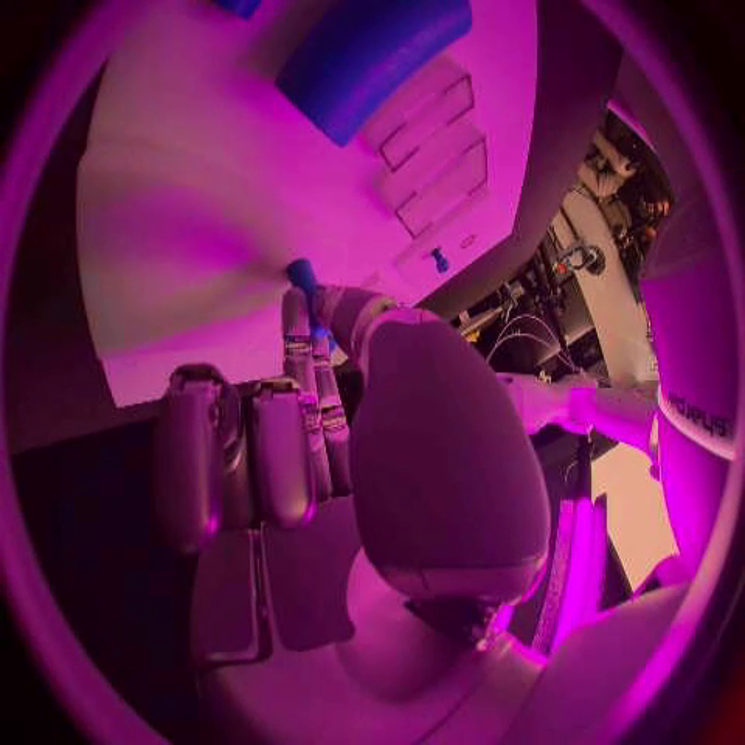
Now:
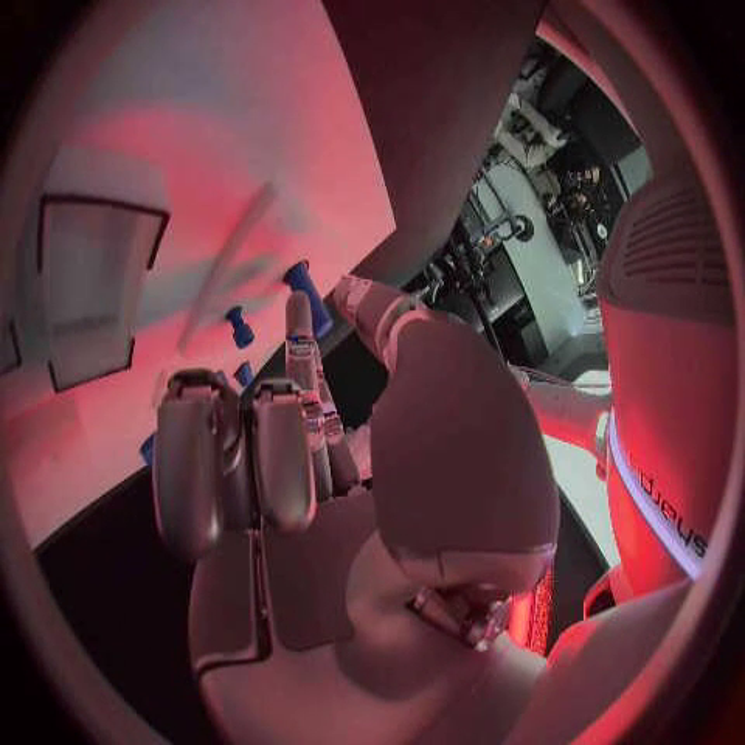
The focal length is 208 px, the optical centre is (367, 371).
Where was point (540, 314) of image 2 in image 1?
[608, 353]
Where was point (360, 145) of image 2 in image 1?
[519, 180]
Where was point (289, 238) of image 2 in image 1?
[477, 218]
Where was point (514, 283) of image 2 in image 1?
[584, 314]
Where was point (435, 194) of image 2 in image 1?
[536, 215]
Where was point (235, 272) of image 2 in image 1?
[454, 224]
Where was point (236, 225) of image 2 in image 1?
[470, 199]
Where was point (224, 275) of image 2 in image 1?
[451, 223]
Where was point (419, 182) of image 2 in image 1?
[532, 205]
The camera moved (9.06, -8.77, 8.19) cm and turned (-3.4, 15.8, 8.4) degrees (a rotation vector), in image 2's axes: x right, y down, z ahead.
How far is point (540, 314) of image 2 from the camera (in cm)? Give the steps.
In image 1: (608, 353)
Lens distortion: too large to triangulate
Estimated depth ≈ 220.7 cm
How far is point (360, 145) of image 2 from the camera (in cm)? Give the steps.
In image 1: (519, 180)
Lens distortion: too large to triangulate
Estimated depth ≈ 8.7 cm
